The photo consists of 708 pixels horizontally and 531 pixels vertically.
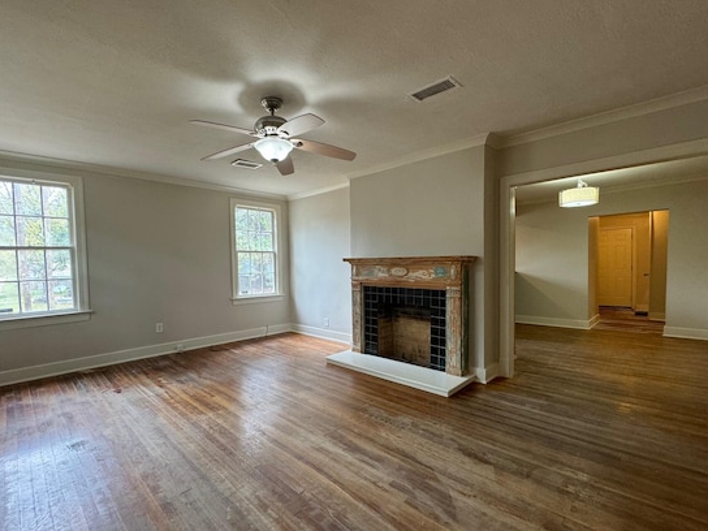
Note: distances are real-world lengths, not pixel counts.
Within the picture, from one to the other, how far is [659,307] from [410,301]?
253 inches

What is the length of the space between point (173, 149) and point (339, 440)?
3434 mm

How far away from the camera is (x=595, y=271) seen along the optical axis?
7036 mm

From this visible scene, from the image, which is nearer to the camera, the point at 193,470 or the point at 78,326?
the point at 193,470

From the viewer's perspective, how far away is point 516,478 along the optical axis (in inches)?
79.1

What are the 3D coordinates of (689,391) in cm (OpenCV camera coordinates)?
(324, 123, 334)

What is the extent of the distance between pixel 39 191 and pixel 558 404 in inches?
239

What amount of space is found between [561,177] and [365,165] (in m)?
2.24

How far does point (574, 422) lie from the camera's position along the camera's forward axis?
2728 millimetres

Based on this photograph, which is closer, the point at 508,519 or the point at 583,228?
the point at 508,519

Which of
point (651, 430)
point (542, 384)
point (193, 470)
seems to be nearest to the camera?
point (193, 470)

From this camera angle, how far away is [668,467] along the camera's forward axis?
83.8 inches

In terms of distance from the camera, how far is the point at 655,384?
3530 mm

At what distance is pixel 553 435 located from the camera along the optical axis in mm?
2526

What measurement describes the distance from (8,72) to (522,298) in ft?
25.8

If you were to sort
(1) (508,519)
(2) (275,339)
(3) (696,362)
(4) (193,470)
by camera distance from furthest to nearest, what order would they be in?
1. (2) (275,339)
2. (3) (696,362)
3. (4) (193,470)
4. (1) (508,519)

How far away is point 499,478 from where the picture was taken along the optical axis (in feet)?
6.59

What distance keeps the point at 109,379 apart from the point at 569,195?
21.3ft

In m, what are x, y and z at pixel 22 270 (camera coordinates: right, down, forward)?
(-3.88, 0.06, 3.77)

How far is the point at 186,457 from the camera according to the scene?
86.9 inches

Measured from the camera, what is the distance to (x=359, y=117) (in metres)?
3.04

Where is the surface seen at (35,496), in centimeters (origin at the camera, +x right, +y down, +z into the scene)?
(-185, 134, 181)

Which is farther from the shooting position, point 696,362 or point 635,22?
point 696,362
